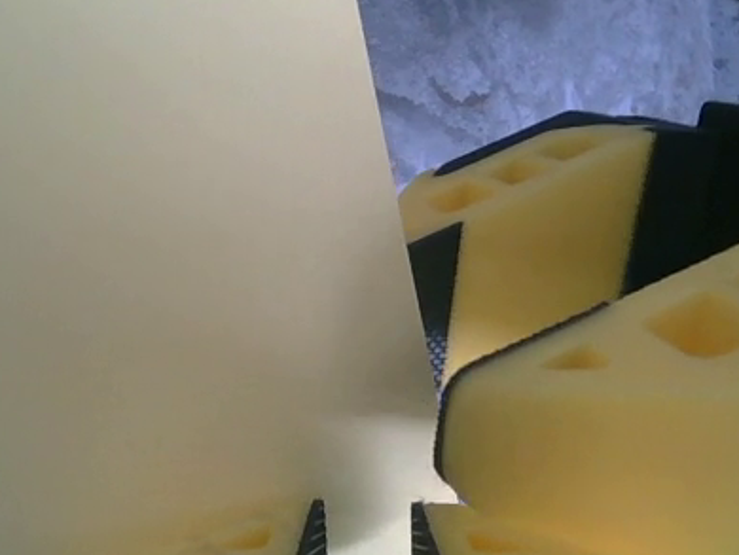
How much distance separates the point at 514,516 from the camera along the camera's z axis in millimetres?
81

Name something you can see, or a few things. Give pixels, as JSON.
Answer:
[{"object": "paper", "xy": [67, 186]}]

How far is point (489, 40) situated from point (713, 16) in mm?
366

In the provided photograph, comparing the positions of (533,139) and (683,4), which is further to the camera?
(683,4)

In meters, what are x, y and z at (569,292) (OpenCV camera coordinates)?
(0.035, 0.003, 0.130)

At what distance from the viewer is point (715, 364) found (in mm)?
73

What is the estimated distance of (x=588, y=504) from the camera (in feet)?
0.253

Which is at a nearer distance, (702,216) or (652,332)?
(652,332)

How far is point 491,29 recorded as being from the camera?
10.75 inches

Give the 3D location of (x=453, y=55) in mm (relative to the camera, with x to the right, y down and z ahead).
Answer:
(29, -76, 252)

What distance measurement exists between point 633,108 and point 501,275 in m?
0.327

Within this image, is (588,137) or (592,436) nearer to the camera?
(592,436)

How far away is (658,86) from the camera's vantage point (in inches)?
17.45

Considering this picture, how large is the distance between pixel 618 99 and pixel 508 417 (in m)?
0.348

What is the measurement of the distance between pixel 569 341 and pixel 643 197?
6.0 cm

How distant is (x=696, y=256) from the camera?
0.143 metres

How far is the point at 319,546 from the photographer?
81 mm

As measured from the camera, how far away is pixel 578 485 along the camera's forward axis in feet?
0.253
